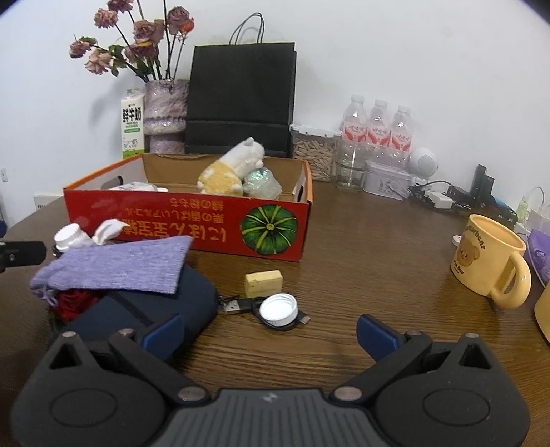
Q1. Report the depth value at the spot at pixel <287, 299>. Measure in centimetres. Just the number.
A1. 20.8

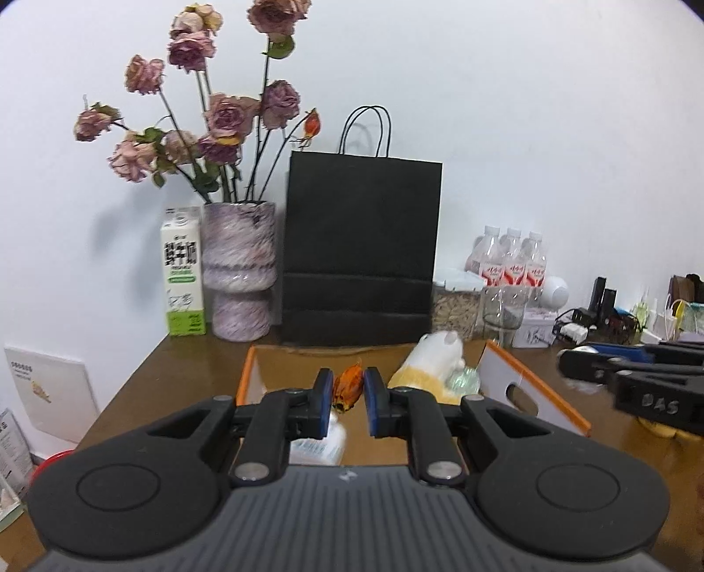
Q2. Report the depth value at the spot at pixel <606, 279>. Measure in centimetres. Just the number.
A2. 72.5

